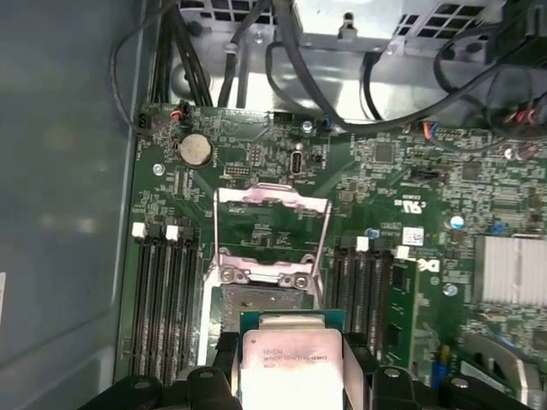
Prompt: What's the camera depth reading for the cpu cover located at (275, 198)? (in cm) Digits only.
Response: 23.2

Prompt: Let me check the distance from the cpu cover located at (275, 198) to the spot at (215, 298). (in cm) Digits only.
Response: 7.4

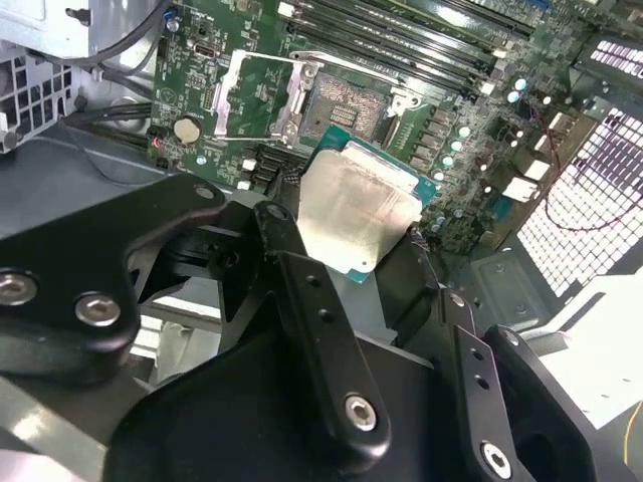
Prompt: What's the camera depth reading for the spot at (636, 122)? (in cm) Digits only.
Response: 24.5

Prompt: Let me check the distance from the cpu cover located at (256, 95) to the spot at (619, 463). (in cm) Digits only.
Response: 29.1

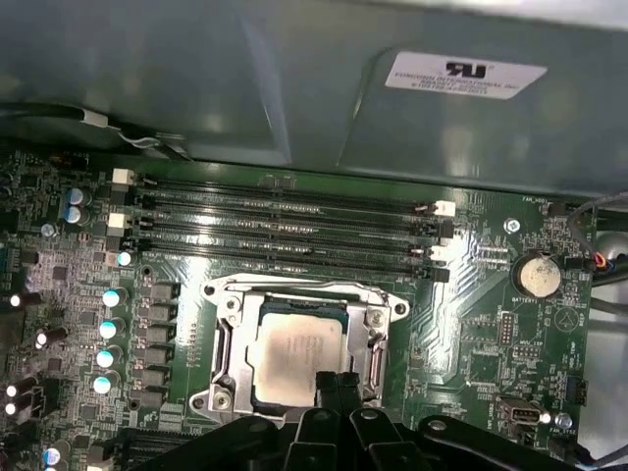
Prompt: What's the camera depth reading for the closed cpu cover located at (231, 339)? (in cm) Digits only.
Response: 18.6

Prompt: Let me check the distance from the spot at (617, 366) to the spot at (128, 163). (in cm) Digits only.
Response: 27.7

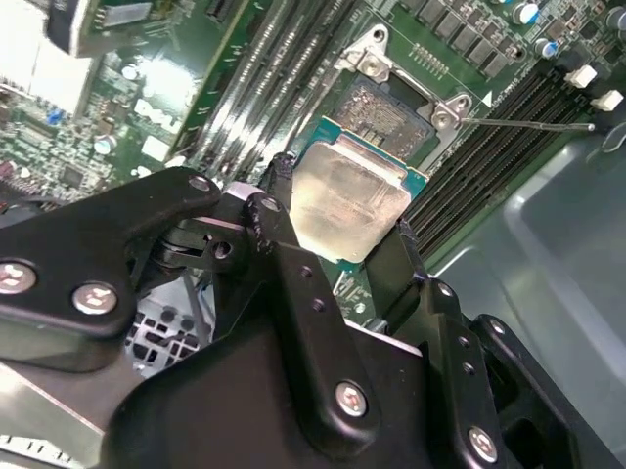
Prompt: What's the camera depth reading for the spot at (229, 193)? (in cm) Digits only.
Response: 11.8

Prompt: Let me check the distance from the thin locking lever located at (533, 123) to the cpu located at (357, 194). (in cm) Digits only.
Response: 12.3

